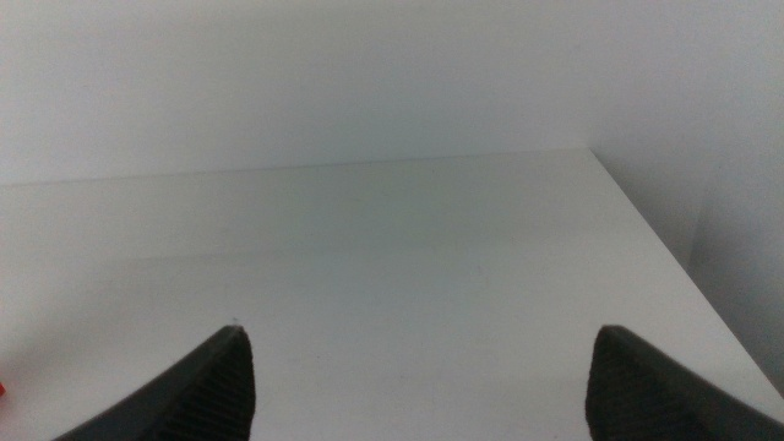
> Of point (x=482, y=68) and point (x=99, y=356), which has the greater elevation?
Point (x=482, y=68).
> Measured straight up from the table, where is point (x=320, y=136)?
Approx. 3.5 centimeters.
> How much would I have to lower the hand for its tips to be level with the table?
Approx. 16.8 centimeters.
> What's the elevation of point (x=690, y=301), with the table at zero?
Approx. 0.0 centimeters.
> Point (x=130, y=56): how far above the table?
Approx. 13.7 centimeters.
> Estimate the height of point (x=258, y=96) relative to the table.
Approx. 8.5 centimeters.
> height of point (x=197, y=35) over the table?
Approx. 15.4 centimeters.
